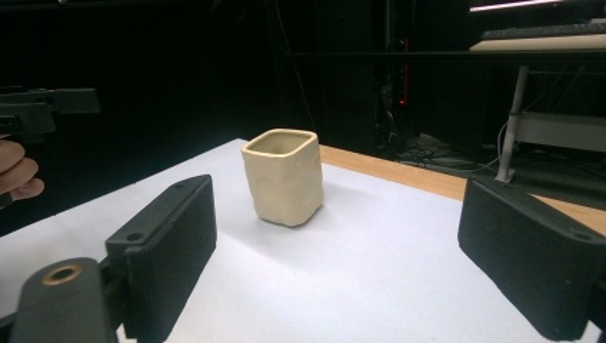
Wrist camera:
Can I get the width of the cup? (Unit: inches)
Roughly 3.7 inches
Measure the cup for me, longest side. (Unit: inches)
Roughly 5.5 inches
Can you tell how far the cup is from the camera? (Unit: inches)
Roughly 14.5 inches
